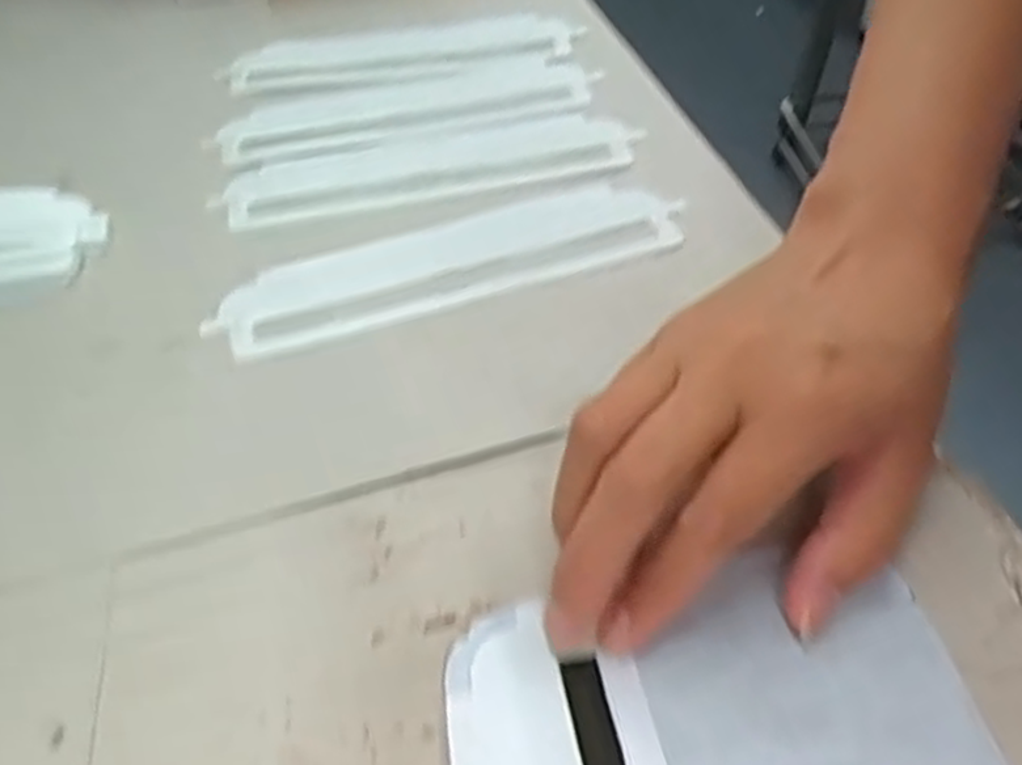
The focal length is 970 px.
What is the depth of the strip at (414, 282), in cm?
38.1
